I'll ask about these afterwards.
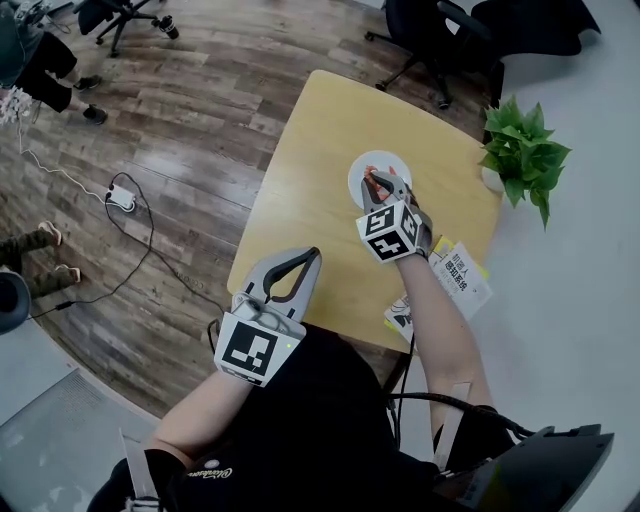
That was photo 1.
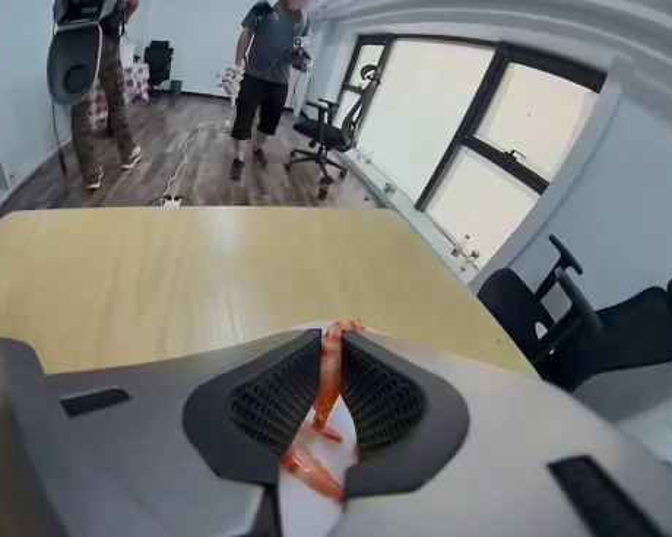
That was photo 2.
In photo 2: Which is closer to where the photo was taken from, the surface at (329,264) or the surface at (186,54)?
In the comparison between the surface at (329,264) and the surface at (186,54), the closer to the camera is the surface at (329,264).
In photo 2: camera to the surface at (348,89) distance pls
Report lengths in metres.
The surface at (348,89) appears at a camera distance of 2.85 meters.
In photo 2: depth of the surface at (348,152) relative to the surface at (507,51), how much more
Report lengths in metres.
How much farther the surface at (348,152) is than the surface at (507,51) from the camera: 1.74 meters.
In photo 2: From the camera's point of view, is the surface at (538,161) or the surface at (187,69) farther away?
Of the pair the surface at (187,69) and the surface at (538,161), the one farther out is the surface at (187,69).
